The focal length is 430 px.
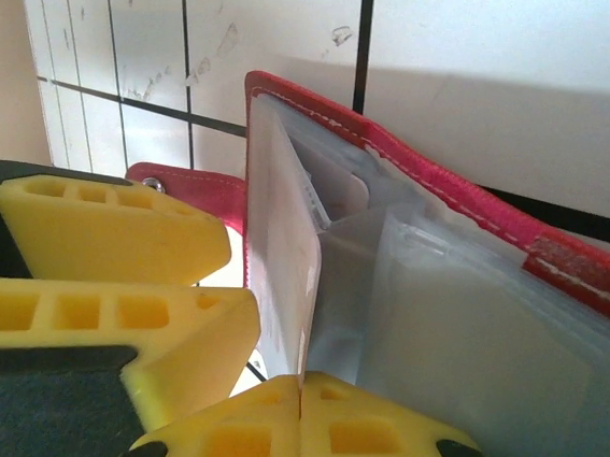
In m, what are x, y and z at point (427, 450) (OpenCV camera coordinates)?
(0.017, 0.032, 0.060)

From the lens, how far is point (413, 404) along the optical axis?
0.283ft

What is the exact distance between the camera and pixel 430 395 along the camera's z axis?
0.08 m

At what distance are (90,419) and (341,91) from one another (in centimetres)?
9.1

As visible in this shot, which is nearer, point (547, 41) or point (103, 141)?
point (547, 41)

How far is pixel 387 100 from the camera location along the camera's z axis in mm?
100

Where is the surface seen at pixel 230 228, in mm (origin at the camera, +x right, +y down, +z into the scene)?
(-30, 0, 170)

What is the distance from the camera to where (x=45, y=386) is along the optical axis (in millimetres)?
64

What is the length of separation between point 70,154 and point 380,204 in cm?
40.7

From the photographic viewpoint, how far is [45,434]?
6.8 cm

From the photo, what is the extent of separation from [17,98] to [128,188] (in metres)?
0.52

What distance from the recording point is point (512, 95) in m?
0.08

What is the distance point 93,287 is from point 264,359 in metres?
0.08

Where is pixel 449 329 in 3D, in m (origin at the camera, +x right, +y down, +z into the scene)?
(0.027, 0.019, 0.079)

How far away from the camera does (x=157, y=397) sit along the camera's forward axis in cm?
7.4

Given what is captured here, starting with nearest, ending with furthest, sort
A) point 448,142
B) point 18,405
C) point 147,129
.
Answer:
point 18,405 → point 448,142 → point 147,129

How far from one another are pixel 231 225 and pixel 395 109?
0.09 meters

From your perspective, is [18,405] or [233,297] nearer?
[18,405]

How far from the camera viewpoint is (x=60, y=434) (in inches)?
2.72

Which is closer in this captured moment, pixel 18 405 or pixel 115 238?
pixel 18 405

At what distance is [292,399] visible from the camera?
0.249 ft

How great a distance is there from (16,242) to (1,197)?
0.042 ft

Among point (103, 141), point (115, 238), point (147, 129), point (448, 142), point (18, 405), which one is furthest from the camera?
point (103, 141)
